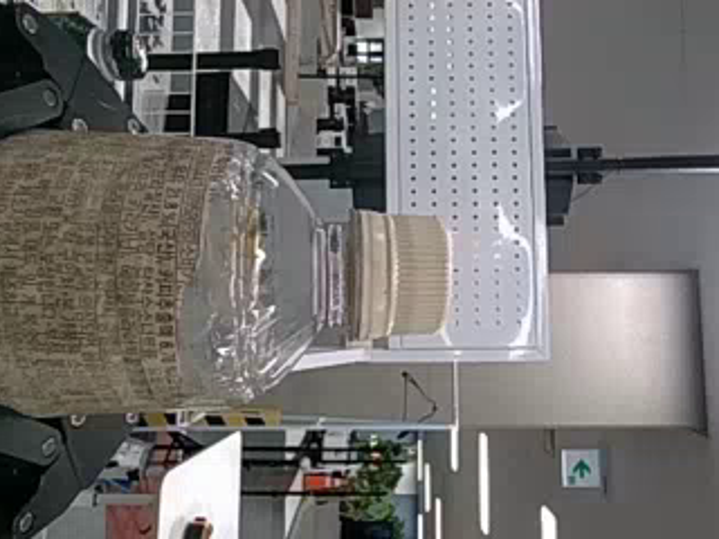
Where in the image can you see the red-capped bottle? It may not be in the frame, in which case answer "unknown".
unknown

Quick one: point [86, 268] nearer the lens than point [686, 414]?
yes

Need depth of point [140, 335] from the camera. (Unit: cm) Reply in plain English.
Estimated at 9.3 centimeters.

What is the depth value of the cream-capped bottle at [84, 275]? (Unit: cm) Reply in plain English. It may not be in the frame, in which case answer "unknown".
It's roughly 9.1 centimeters from the lens.

